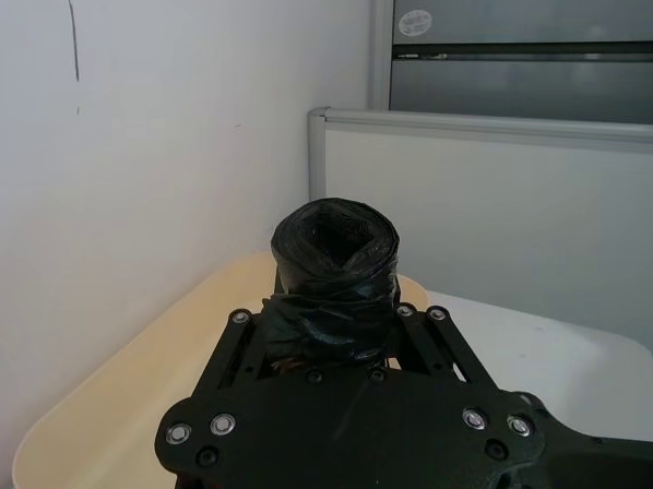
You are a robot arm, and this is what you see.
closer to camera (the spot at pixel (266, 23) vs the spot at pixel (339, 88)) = the spot at pixel (266, 23)
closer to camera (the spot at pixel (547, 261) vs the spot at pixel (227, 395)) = the spot at pixel (227, 395)
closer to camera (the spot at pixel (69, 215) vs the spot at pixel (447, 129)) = the spot at pixel (69, 215)
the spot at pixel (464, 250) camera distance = 74.5 centimeters
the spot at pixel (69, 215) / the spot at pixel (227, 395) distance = 31.9 centimeters
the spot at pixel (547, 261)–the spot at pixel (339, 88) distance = 48.4 centimeters
